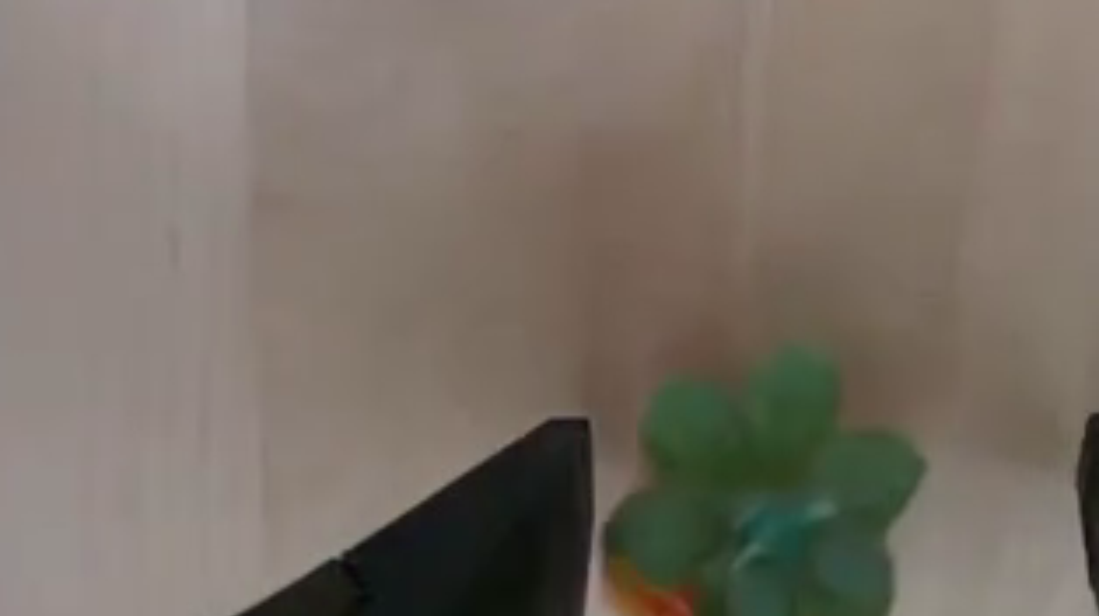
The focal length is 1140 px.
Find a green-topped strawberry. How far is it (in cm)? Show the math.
Location: (757, 544)
Opposite edges: (646, 481), (887, 543)
Apparent size = √((887 - 646)² + (543 - 481)²) = 249 px
Physical size ≈ 2.3 cm
Depth = focal length × physical size / apparent size = 1140 × 2.3 / 249 = 10.5 cm
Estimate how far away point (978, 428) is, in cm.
11.3
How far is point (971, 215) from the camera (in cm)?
10.7
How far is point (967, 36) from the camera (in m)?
0.103
